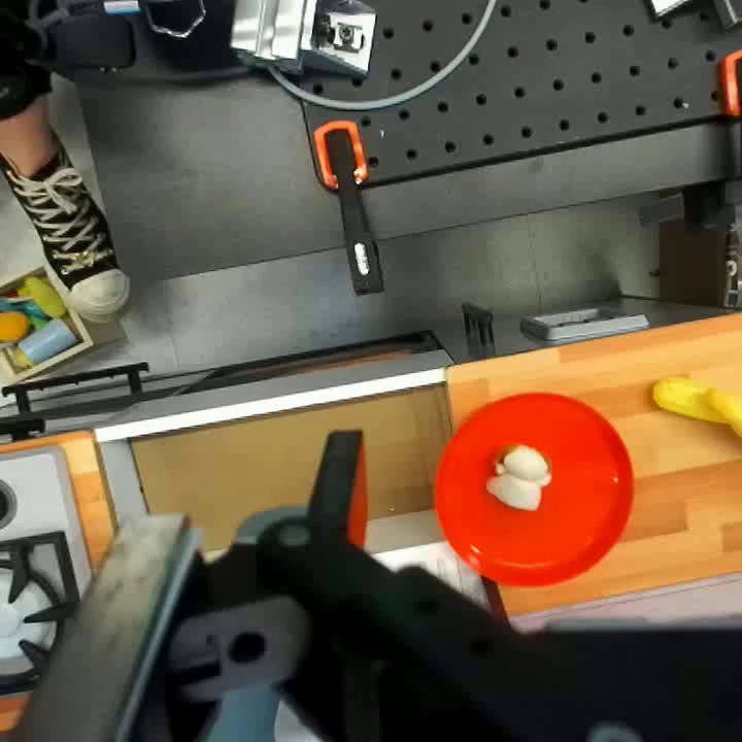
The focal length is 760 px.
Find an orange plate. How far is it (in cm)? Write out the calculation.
Pixel: (579, 520)
Opposite edges: (434, 490), (634, 490)
Span in the image = 634 - 434 = 200 px
Actual span ≈ 18.7 cm
Distance from the camera = focal length × actual span / span in the image = 760 × 18.7 / 200 = 71.1 cm
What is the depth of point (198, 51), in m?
0.48
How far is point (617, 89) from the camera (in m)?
0.49
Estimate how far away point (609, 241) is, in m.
1.32
